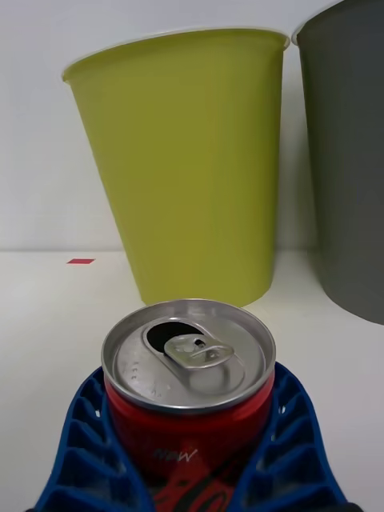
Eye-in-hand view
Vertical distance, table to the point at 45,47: 30.3 cm
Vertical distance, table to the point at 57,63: 28.2 cm
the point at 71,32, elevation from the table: 31.0 cm
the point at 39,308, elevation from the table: 0.0 cm
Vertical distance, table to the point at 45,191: 11.4 cm
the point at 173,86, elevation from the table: 20.0 cm
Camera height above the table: 16.6 cm
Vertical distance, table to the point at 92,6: 32.8 cm
